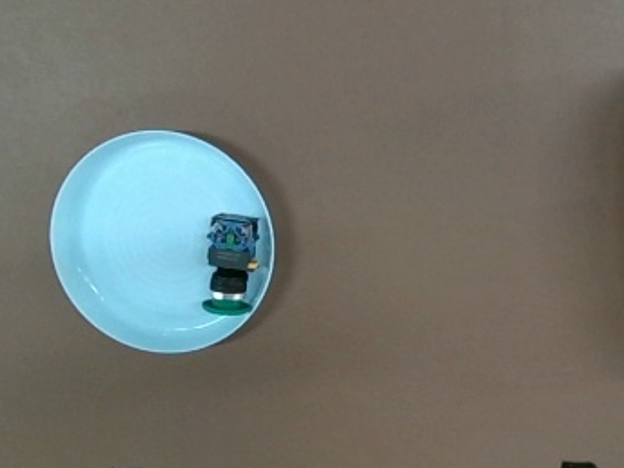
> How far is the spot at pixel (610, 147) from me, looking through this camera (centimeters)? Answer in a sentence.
The z-distance from the camera to the spot at pixel (610, 147) is 53.3 cm.
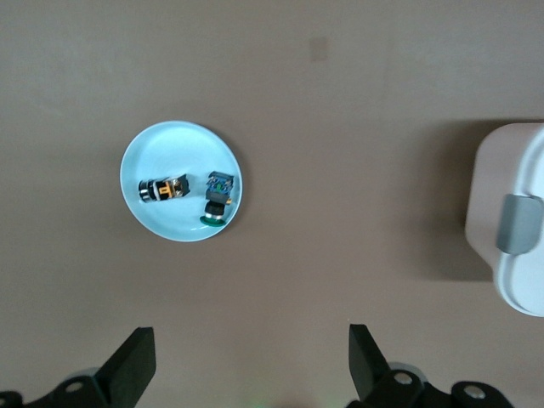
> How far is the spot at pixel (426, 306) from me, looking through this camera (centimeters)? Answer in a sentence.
The z-distance from the camera to the spot at pixel (426, 306) is 55.7 cm.
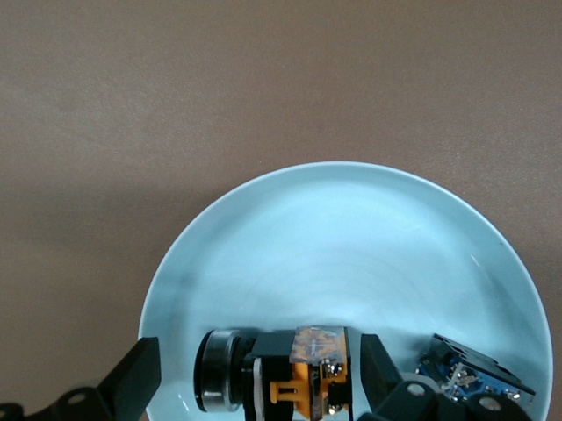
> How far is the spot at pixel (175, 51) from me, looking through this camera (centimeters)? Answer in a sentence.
The z-distance from the camera to the spot at pixel (175, 51) is 16.7 cm.
